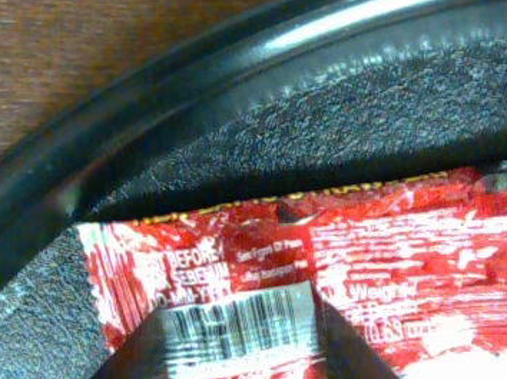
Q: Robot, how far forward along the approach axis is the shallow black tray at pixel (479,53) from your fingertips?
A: Estimated 0.018 metres.
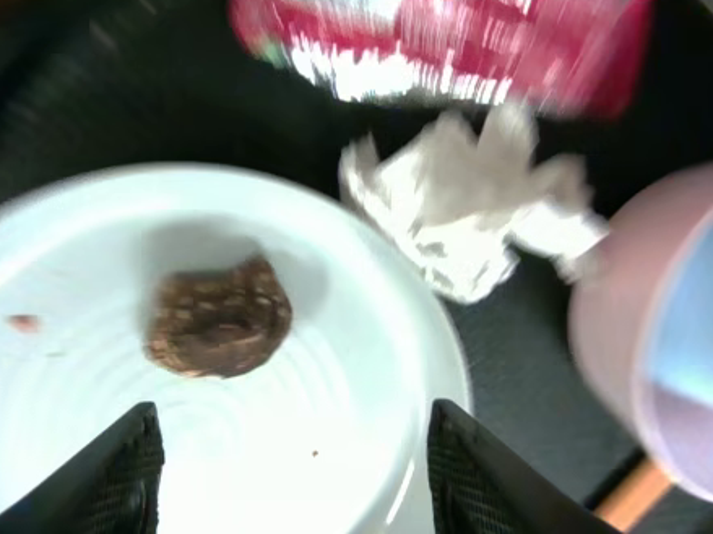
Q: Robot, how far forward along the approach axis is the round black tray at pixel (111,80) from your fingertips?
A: Estimated 0.087 metres.
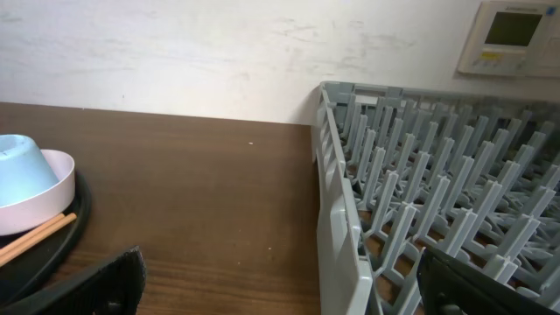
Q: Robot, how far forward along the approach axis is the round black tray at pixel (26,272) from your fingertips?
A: Estimated 0.127 metres.
